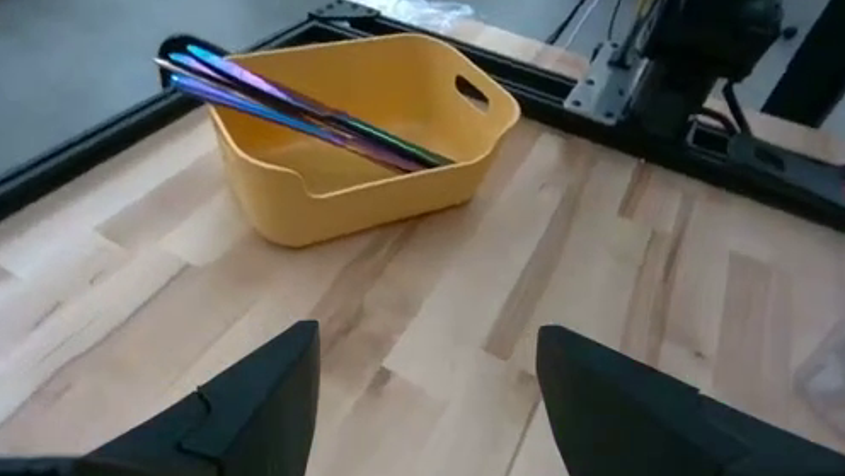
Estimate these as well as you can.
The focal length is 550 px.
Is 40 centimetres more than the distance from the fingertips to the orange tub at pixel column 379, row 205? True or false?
True.
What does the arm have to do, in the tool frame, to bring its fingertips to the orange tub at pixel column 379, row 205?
Left 1.2 centimetres, down 4.6 centimetres, forward 26.9 centimetres.
